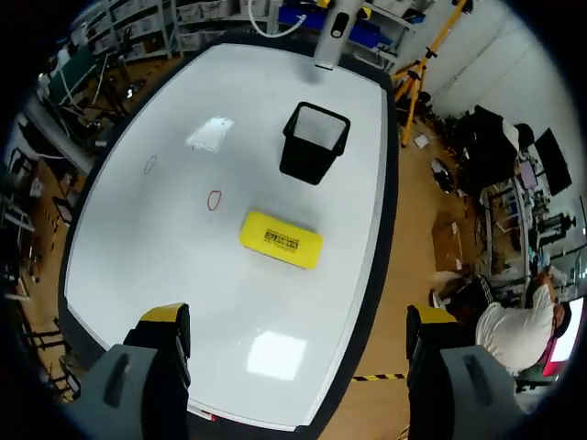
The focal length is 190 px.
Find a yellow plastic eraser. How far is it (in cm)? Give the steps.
Pixel: (266, 234)
Endpoints: (243, 226), (319, 254)
Size in pixels = √((319 − 243)² + (254 − 226)²) = 81 px
Real size ≈ 11.0 cm
Distance from the camera = focal length × real size / size in pixels = 190 × 11.0 / 81 = 25.8 cm
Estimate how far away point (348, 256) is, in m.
0.295
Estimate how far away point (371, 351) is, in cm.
99.4
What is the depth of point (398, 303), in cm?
110.5
